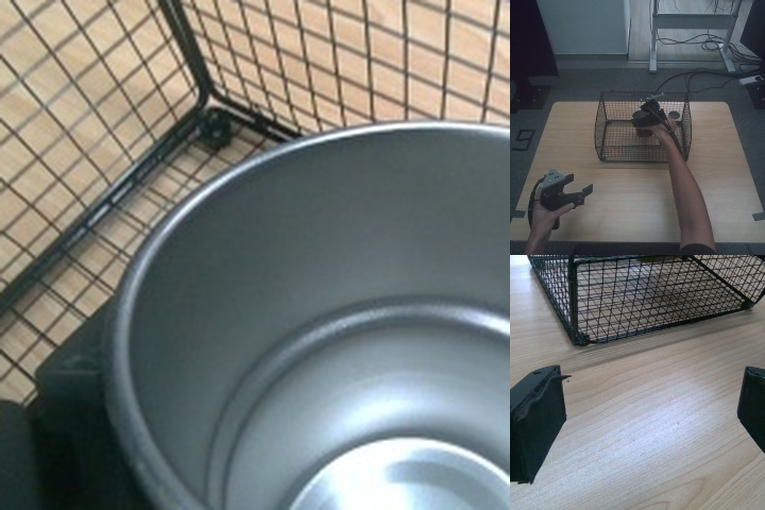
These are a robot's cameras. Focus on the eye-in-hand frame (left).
The camera is separated from the steel cup at x=468, y=347 by 9.4 cm.
From where the picture was taken, pixel x=417, y=28 is about 26.1 cm away.
Relative to the camera, pixel x=68, y=234 sits at a depth of 23.9 cm.
Measured from the camera, pixel x=73, y=411 is 7.0 cm away.
The depth of pixel x=141, y=175 is 24.8 cm.
